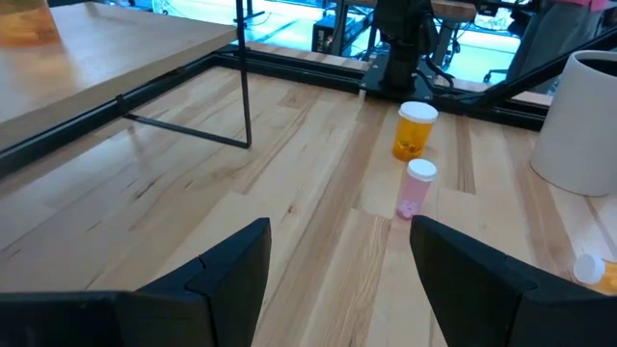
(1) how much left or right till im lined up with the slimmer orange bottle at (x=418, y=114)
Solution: right by 12 centimeters
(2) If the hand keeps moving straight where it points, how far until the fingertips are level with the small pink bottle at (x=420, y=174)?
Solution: 18 centimeters
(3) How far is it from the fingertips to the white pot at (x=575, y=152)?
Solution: 39 centimeters
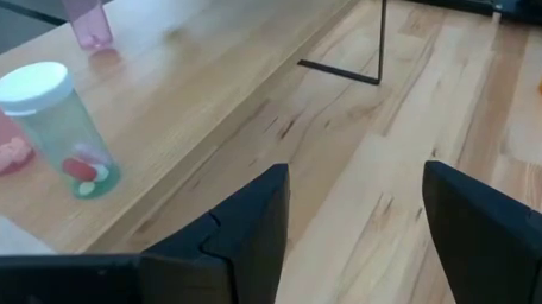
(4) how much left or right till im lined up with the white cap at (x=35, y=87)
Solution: left by 12 centimeters
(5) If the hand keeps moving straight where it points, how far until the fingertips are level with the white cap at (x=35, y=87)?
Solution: 4 centimeters
